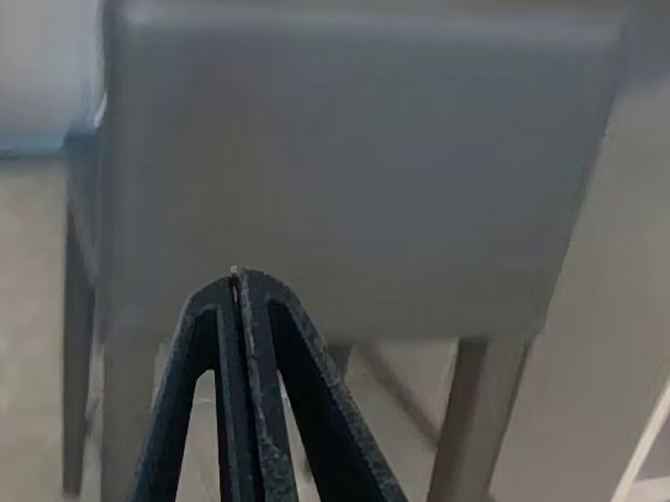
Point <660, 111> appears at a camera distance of 38 in.
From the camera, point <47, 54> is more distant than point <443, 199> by 66 in.
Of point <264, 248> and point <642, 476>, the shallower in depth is point <264, 248>.
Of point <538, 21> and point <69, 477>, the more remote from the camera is point <69, 477>.
